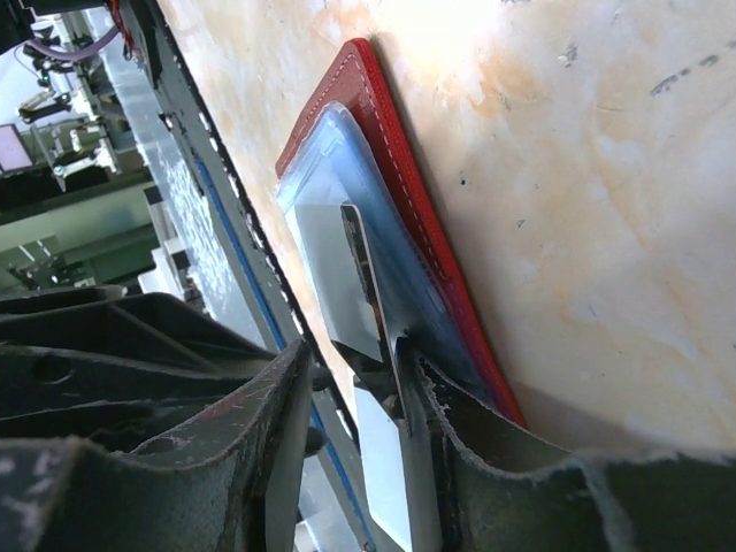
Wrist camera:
In the depth comparison of the surface at (357, 30) and the surface at (355, 508), the closer one is the surface at (357, 30).
In camera coordinates, the surface at (612, 125) has a depth of 6.7 centimetres.
From the surface at (612, 125) to the surface at (436, 129) it is 4.1 centimetres.
The range from the camera to the surface at (232, 280) is 42.6 centimetres.
From the viewpoint of this photo, the surface at (436, 129) is 10.3 centimetres away.
The camera sees the surface at (466, 372) at a depth of 11.9 centimetres.
From the viewpoint of this photo, the surface at (388, 258) is 12.4 centimetres away.
The real-world distance between the surface at (355, 508) and the surface at (466, 372) is approximately 25.7 centimetres.
